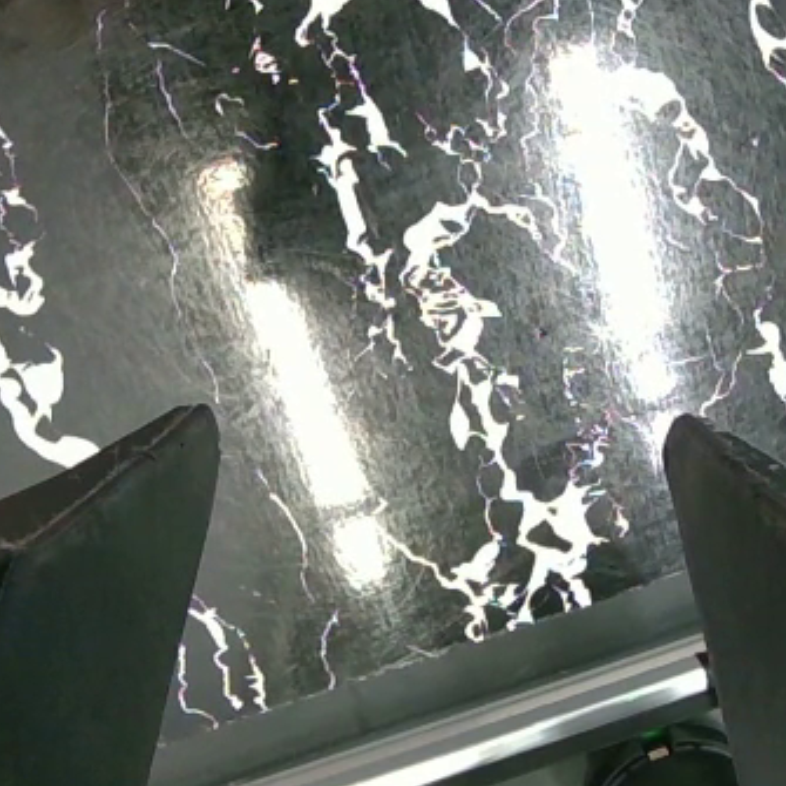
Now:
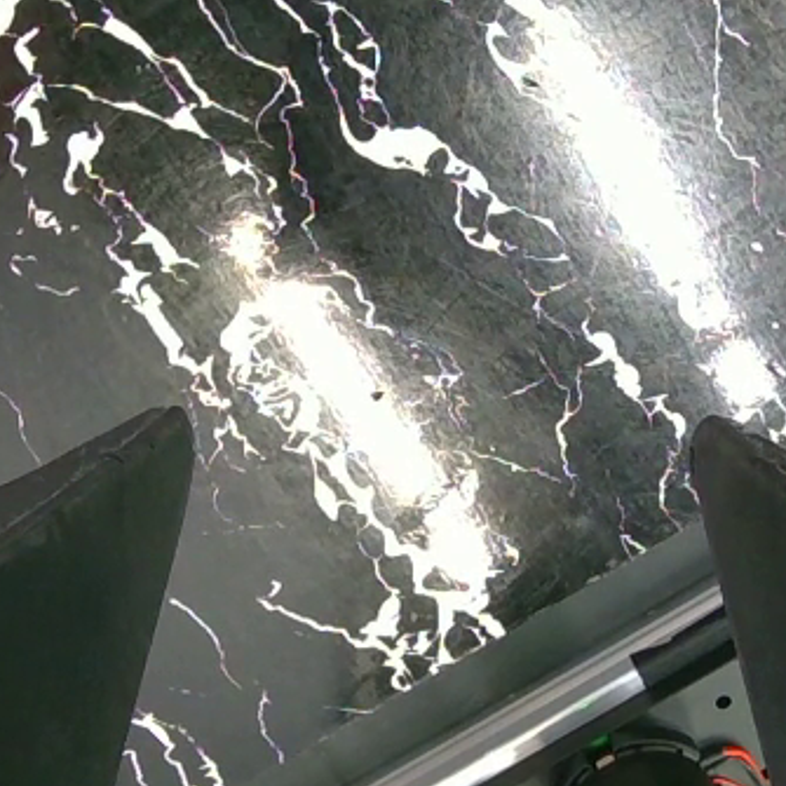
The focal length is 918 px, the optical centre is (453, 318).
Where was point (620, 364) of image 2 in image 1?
[778, 359]
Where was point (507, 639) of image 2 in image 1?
[586, 611]
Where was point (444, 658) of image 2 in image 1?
[525, 616]
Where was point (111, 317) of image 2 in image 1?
[301, 184]
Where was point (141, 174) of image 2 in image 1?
[378, 44]
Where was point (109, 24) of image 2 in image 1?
out of view
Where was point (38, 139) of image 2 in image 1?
out of view
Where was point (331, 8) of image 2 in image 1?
out of view
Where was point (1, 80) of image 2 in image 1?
out of view
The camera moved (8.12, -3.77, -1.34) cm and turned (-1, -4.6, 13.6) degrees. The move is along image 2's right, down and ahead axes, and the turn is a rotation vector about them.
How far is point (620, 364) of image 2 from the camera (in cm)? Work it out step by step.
In image 1: (778, 359)
Lens distortion: small
Without the rotation = (778, 359) rotated by (1, 4.6, -13.6) degrees = (862, 255)
Disparity in x = 862 - 620 = 242 px
Pixels from centre = 862 - 453 = 409 px
Depth = (focal length * move right - pixels from centre * move ahead) / disparity = (918 * 8.12 - 409 * (-1.34)) / 242 = (7454.16 - (-548.06)) / 242 = 8002.22 / 242 = 33.1 cm
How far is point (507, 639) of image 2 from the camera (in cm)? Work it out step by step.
In image 1: (586, 611)
Lens distortion: small
Without the rotation = (586, 611) rotated by (1, 4.6, -13.6) degrees = (725, 550)
Disparity in x = 725 - 507 = 218 px
Pixels from centre = 725 - 453 = 272 px
Depth = (focal length * move right - pixels from centre * move ahead) / disparity = (918 * 8.12 - 272 * (-1.34)) / 218 = (7454.16 - (-364.48)) / 218 = 7818.64 / 218 = 35.9 cm
